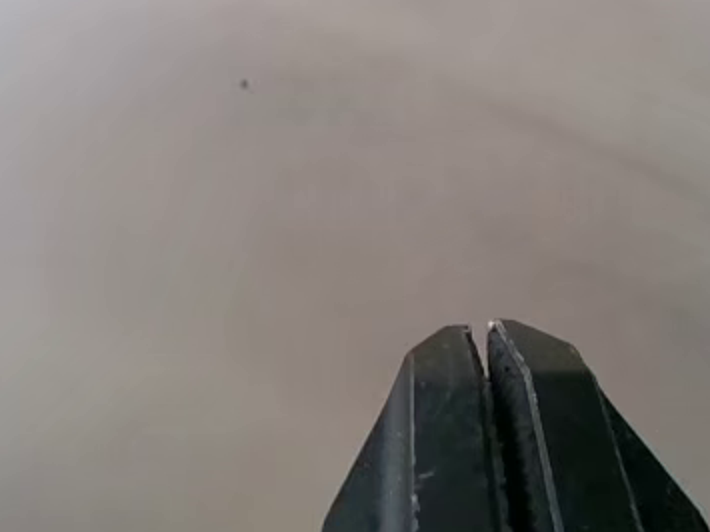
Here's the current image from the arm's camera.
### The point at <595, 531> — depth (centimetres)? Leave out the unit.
6.0

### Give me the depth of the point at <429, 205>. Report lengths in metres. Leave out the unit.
0.210

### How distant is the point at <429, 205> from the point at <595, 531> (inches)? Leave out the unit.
6.1

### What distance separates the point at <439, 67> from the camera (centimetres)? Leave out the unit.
25.8

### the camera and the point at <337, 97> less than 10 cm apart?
No

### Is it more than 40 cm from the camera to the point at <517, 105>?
No

